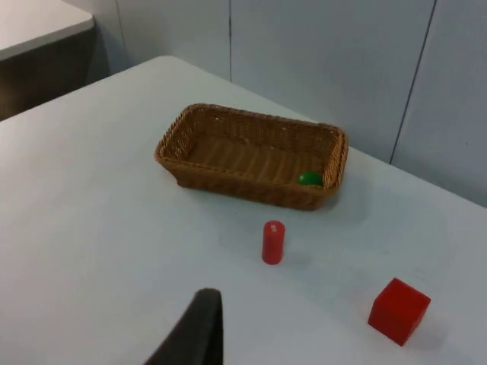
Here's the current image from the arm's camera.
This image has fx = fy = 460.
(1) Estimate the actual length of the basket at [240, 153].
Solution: Roughly 30 cm.
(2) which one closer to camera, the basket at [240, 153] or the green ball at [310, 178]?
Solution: The green ball.
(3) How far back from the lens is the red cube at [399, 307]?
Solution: Close to 54 cm.
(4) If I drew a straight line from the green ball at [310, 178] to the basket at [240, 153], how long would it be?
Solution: It comes to 17 cm.
